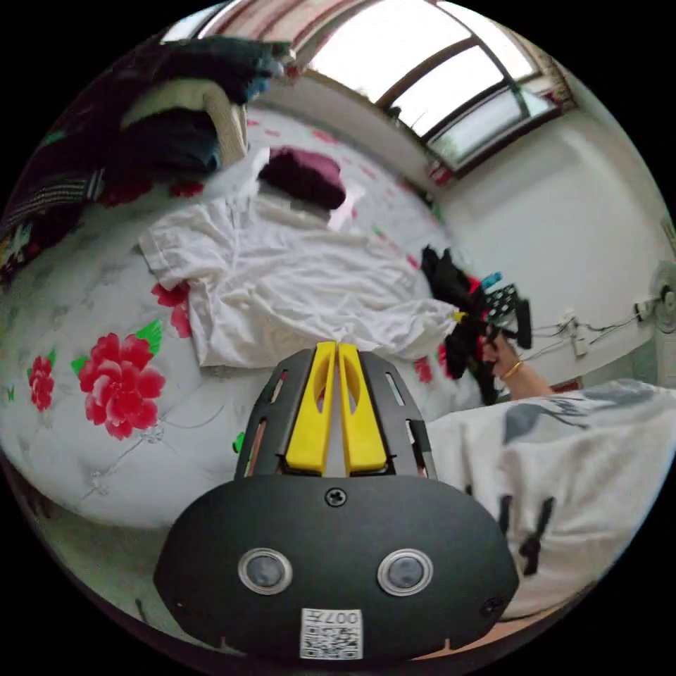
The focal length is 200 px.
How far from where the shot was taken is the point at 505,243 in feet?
4.661

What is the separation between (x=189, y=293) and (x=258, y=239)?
0.211m

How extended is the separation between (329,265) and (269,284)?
19.6cm

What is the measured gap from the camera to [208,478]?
0.686 feet

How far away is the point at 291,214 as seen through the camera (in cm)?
47.5

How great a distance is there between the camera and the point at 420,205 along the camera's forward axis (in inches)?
63.59

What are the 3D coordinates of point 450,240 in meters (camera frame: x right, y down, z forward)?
(1.188, -1.115, 1.775)

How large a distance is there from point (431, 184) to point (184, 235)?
8.984 feet

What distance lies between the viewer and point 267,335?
33.5 cm

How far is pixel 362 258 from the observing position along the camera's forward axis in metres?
0.610

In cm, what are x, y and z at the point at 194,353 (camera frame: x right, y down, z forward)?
(-23.0, 1.5, 26.6)

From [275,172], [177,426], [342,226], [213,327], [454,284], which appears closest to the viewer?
[177,426]

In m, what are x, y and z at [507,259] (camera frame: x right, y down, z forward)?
(1.659, -0.838, 1.440)

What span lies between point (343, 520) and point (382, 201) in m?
1.336

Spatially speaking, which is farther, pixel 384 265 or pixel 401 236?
pixel 401 236

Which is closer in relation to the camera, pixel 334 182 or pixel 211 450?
pixel 211 450

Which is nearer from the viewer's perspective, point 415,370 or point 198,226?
point 198,226

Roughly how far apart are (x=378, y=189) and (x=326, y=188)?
81.6 centimetres

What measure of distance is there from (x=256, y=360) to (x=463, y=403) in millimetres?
783

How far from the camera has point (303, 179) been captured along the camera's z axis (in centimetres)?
49.0

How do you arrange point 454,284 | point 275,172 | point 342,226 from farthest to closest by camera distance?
point 454,284, point 342,226, point 275,172

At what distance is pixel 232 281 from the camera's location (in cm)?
32.2

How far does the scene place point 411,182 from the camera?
71.73 inches
